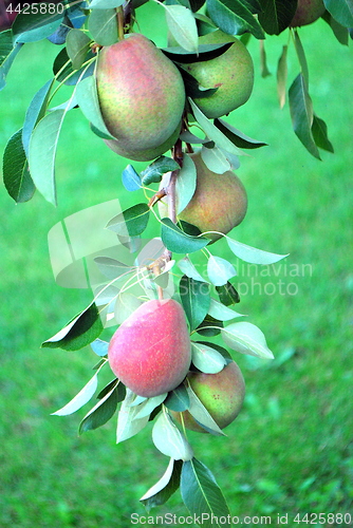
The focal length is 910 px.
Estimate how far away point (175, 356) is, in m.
0.739
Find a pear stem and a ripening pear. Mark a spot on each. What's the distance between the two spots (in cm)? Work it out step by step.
Pear stem: at (119, 22), depth: about 69.2 cm
Ripening pear: at (138, 94), depth: about 67.1 cm
Difference across the image: about 6.0 cm
Depth difference = 69.2 - 67.1 = 2.1 cm
Straight-line distance = sqrt(difference across the image^2 + depth difference^2) = sqrt(6.0^2 + 2.1^2) = 6.4 cm
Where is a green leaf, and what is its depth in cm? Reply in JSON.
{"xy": [45, 153], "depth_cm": 66.8}
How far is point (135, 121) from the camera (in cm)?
67.8
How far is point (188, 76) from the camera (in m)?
0.730
